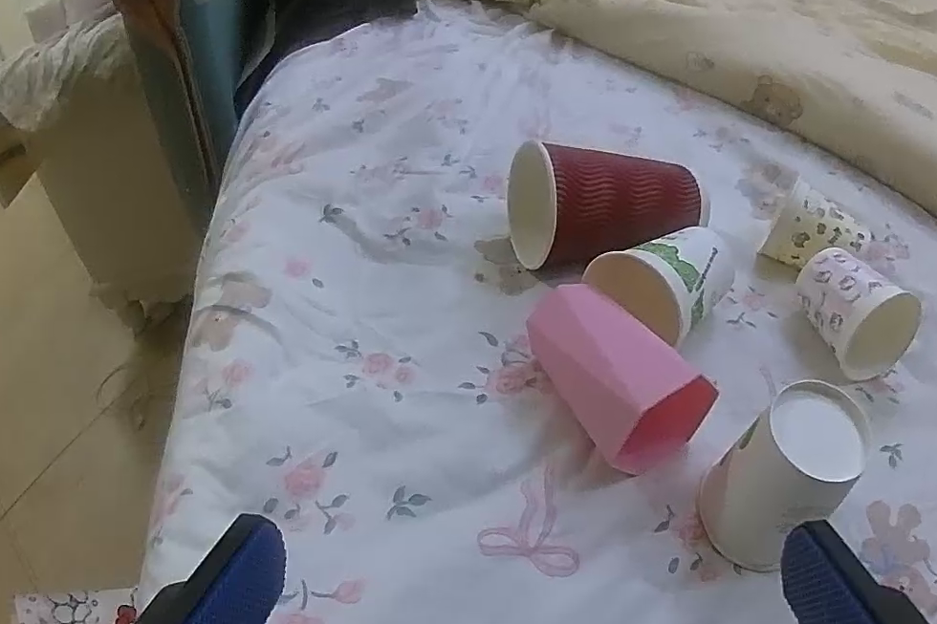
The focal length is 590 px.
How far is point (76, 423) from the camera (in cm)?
82.9
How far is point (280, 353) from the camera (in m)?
0.325
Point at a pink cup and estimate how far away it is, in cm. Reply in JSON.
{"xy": [625, 385], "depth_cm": 27.0}
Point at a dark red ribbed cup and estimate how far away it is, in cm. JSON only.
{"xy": [577, 204], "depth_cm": 35.0}
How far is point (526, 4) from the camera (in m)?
0.736
